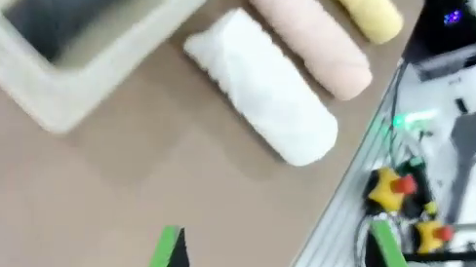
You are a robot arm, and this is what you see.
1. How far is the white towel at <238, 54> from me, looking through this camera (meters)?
Around 0.382 m
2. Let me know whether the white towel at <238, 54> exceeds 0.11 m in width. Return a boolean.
False
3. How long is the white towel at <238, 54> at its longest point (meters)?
Around 0.203 m
